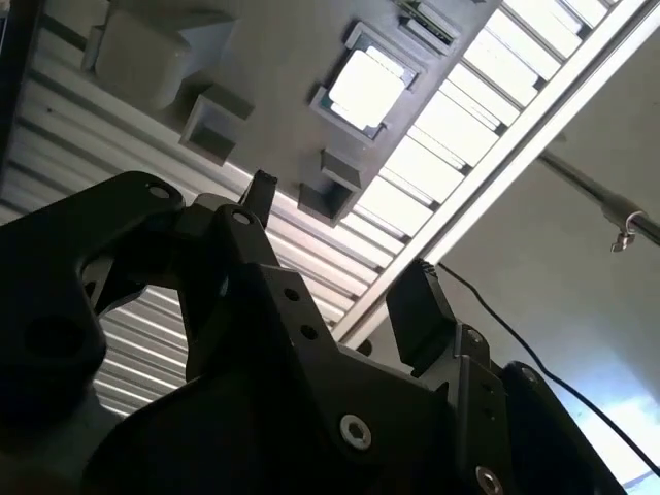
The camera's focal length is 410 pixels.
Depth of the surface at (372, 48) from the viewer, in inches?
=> 10.6 inches
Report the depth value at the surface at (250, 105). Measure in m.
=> 0.299 meters
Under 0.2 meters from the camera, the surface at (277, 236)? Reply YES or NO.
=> NO
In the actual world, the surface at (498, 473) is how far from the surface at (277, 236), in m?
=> 0.312 meters
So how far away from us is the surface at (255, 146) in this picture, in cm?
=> 31.6 centimeters
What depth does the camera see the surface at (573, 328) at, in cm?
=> 152.6 centimeters
